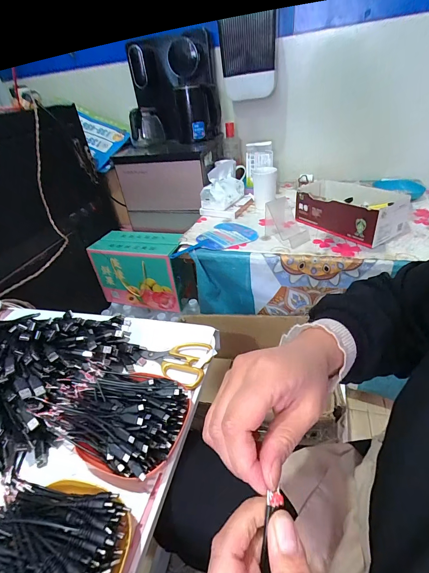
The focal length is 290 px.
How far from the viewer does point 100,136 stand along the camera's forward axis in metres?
1.124

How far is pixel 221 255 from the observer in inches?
29.82

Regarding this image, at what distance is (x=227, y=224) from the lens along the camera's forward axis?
0.892m

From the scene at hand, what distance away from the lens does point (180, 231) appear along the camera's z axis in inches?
42.45

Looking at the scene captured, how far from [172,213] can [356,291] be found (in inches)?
31.56

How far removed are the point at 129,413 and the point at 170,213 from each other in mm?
808

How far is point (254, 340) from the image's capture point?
854 mm

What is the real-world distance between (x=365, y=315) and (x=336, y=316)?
28 mm

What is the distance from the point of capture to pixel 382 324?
291 millimetres

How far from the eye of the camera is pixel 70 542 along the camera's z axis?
270 millimetres

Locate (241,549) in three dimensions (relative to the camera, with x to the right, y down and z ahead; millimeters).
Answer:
(14, 140, 154)

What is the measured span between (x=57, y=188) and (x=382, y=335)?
3.149 ft

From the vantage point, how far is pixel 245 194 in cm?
104.8

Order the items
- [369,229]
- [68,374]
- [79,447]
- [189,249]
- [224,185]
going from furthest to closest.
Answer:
[224,185], [189,249], [369,229], [68,374], [79,447]

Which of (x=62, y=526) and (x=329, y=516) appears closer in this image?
(x=62, y=526)

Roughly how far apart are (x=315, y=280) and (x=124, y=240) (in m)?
0.686

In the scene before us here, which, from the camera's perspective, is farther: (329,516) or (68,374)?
(68,374)

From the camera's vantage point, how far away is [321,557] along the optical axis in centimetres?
31.8

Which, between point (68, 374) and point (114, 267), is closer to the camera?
point (68, 374)

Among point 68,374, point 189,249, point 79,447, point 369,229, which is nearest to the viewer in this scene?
point 79,447

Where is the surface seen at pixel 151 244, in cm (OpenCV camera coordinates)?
(-21.7, -14.3, 100.0)

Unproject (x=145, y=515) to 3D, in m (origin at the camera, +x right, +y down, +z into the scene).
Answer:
(-0.078, 0.258, 0.326)

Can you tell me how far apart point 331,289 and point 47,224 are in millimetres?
803
